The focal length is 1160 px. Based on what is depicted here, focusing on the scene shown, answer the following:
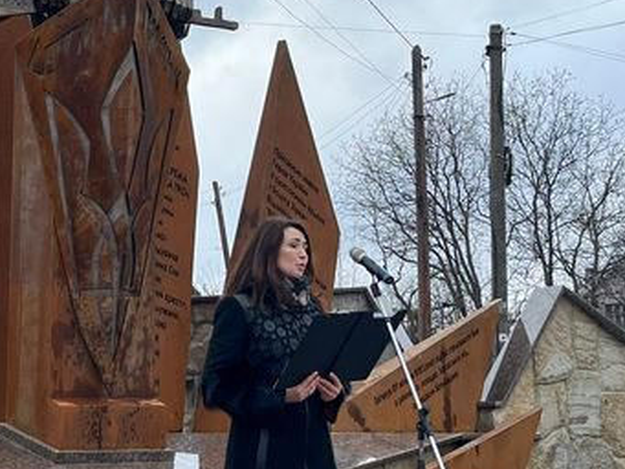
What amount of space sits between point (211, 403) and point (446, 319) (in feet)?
97.2

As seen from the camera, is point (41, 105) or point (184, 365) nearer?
point (41, 105)

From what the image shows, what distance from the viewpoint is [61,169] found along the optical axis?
16.4 feet

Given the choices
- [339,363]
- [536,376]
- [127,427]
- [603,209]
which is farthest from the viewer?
[603,209]

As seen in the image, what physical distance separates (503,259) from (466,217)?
12.1 metres

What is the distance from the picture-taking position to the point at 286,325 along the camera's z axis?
3494mm

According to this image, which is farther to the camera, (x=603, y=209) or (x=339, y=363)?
(x=603, y=209)

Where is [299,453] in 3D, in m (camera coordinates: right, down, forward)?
(-0.04, 0.64, 3.42)

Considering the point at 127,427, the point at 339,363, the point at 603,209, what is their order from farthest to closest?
1. the point at 603,209
2. the point at 127,427
3. the point at 339,363

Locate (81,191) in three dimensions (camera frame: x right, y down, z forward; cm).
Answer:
(-102, -19, 505)

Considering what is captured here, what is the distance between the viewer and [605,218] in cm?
2988

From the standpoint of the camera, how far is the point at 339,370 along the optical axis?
11.2ft

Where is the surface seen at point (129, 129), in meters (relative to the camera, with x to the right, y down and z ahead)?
(-0.83, -0.48, 5.17)

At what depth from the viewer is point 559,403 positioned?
8.71 m

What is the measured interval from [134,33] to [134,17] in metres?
0.08

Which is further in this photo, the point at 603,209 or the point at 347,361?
the point at 603,209

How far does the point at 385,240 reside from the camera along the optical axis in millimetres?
31548

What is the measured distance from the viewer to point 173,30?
19.3 feet

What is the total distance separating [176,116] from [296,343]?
239cm

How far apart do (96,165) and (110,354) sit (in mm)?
834

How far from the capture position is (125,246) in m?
5.12

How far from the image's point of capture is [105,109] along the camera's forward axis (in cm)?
514

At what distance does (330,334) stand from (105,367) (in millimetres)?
1997
